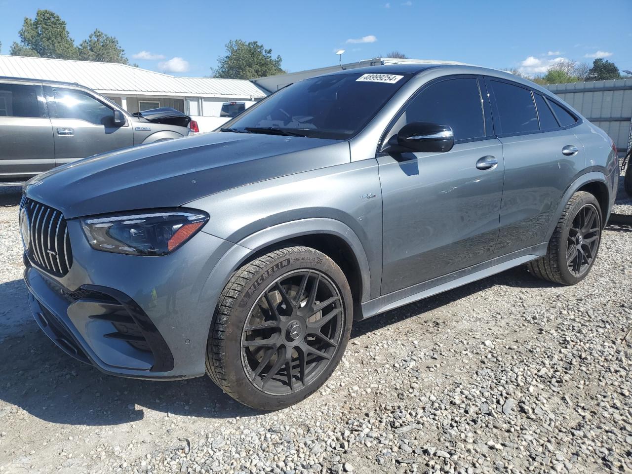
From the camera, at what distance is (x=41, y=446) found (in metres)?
2.33

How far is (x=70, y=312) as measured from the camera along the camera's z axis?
7.54 ft

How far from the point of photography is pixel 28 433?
7.95 ft

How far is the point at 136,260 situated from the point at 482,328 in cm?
252

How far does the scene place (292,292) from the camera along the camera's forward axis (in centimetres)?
258

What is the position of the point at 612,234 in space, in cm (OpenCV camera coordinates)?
(376, -3, 631)

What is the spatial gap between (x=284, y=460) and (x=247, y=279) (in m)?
0.83

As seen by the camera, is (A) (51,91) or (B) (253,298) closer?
(B) (253,298)

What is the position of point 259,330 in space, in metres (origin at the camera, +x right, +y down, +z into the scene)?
(-0.28, 0.47, 2.52)

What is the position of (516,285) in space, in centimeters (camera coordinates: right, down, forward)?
(182, 44, 452)

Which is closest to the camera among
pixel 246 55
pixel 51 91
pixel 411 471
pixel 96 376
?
pixel 411 471

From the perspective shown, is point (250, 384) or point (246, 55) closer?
point (250, 384)

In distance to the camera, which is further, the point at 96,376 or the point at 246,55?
the point at 246,55

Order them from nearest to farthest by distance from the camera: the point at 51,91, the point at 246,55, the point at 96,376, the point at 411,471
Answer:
1. the point at 411,471
2. the point at 96,376
3. the point at 51,91
4. the point at 246,55

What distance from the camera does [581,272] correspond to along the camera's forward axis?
4461 millimetres

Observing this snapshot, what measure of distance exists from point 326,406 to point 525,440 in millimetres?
987

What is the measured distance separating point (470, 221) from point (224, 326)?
1850 mm

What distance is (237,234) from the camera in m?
2.27

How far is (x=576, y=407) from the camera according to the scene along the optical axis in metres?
2.62

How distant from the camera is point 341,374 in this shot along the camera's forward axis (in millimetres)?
2973

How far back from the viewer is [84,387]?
2.81 m

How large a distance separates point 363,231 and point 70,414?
1804 mm

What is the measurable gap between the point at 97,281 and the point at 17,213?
6.08 m
